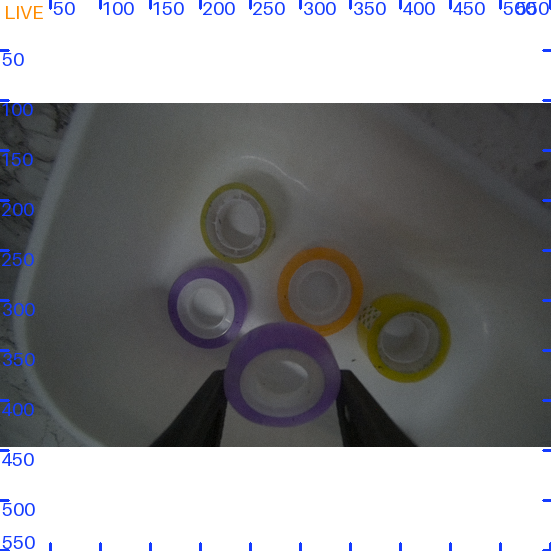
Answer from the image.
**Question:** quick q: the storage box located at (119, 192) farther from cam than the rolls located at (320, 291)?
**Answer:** nope

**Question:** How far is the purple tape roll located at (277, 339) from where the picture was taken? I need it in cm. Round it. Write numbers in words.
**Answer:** eight centimetres

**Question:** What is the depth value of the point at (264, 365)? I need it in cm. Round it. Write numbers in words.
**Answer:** eight centimetres

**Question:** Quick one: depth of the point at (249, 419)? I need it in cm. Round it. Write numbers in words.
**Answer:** nine centimetres

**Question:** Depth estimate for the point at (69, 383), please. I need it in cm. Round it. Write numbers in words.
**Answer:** nine centimetres

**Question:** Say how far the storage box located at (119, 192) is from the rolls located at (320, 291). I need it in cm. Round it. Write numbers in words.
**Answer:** twelve centimetres

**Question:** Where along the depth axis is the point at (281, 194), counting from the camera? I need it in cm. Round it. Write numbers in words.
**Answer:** twelve centimetres

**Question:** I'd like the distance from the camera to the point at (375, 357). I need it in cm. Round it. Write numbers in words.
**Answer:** twelve centimetres

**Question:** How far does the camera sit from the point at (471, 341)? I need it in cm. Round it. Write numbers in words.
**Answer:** thirteen centimetres

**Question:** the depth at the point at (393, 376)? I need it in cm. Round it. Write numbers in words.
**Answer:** twelve centimetres

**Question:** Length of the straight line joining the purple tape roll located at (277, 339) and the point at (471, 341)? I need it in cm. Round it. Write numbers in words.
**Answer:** fourteen centimetres

